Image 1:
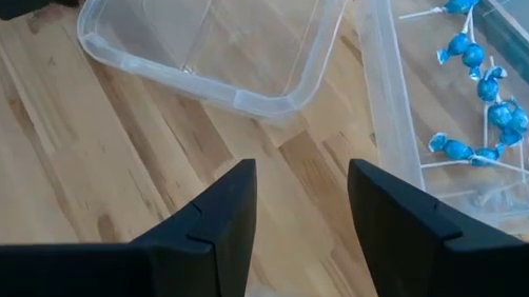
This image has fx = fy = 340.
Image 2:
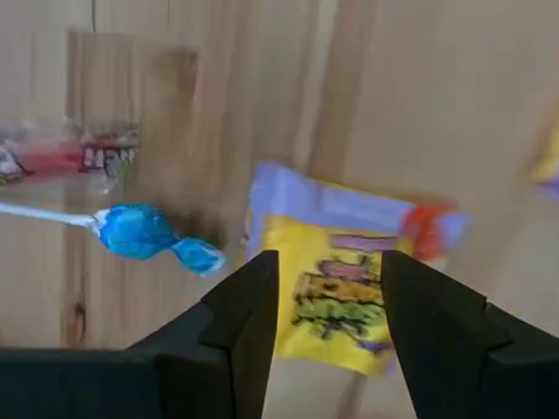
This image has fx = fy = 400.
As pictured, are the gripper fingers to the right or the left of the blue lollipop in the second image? Right.
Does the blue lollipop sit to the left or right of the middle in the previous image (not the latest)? Right.
